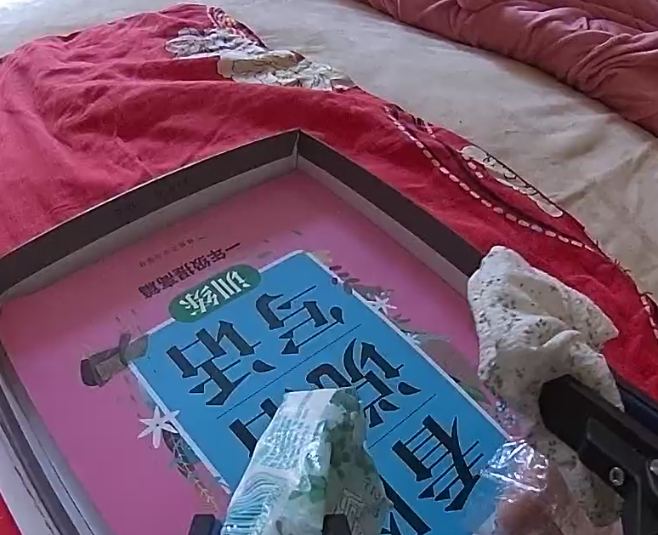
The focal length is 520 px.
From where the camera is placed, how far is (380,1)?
659mm

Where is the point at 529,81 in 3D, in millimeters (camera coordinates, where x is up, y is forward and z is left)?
(223, 544, -228)

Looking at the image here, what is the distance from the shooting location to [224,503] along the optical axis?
18.3 centimetres

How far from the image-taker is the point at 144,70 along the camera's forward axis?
43.1 centimetres

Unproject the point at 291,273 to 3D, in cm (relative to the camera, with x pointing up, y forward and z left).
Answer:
(-0.3, 27.4, 2.0)

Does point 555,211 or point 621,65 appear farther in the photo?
point 621,65

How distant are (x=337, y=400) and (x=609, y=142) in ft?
1.536

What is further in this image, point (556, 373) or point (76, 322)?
point (76, 322)

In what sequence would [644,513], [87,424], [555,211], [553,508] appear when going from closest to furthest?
[644,513], [553,508], [87,424], [555,211]

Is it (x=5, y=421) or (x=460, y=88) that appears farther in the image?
(x=460, y=88)

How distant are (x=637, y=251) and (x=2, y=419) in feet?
1.337

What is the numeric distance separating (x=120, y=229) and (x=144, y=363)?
0.283 ft

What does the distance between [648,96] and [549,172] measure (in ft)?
0.860

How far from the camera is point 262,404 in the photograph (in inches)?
8.53

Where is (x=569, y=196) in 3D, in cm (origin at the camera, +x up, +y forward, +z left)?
(6.4, 37.6, -18.6)

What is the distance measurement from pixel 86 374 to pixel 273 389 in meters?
0.086

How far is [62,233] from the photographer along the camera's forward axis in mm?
246

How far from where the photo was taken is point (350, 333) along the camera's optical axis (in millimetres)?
251

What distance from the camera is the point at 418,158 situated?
35.6 cm

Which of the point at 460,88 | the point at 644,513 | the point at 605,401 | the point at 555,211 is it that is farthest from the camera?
the point at 460,88

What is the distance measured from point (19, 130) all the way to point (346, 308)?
319 millimetres

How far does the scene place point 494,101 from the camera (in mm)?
480

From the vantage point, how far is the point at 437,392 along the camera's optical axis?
23.3cm
